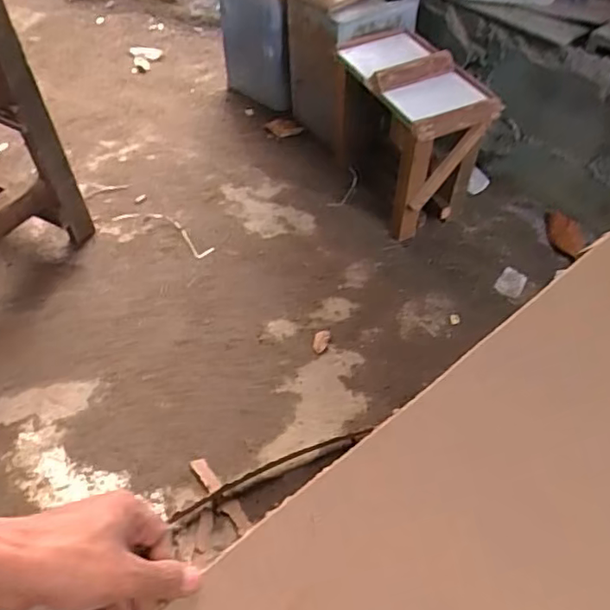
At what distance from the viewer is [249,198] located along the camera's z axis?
152.0 centimetres

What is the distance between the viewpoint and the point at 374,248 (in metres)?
1.377

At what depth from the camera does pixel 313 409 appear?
44.26 inches

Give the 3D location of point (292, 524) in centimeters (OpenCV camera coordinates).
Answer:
(-0.9, 16.1, 45.0)

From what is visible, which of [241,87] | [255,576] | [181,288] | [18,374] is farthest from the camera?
[241,87]

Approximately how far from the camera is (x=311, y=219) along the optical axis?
1.450 m

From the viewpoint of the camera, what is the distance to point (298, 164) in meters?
1.597

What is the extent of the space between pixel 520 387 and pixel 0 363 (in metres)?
1.004

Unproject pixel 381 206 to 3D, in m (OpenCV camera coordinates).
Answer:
(0.177, -0.229, 1.421)

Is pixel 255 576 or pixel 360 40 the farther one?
pixel 360 40

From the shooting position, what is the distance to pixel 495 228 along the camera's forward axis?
144.0 centimetres

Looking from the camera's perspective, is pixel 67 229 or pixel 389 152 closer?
pixel 67 229

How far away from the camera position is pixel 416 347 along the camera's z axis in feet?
3.981

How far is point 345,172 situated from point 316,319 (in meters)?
0.497

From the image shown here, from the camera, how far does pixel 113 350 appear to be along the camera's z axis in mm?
1210

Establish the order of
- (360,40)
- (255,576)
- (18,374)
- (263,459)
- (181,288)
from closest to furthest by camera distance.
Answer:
(255,576)
(263,459)
(18,374)
(181,288)
(360,40)

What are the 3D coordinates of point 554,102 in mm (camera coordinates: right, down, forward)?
(551, -448, 1359)

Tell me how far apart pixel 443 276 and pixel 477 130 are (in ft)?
1.014

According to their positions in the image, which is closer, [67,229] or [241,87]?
[67,229]

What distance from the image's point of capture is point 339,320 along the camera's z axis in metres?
1.251

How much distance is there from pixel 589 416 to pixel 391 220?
0.873 meters

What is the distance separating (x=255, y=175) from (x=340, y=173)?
0.220 metres

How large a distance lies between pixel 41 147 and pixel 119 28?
0.983 m
